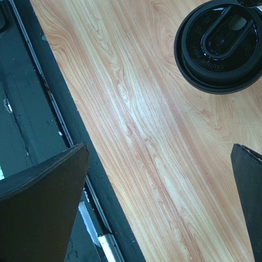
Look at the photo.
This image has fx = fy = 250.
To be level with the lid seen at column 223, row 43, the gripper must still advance 11.0 centimetres.
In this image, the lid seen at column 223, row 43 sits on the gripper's right.
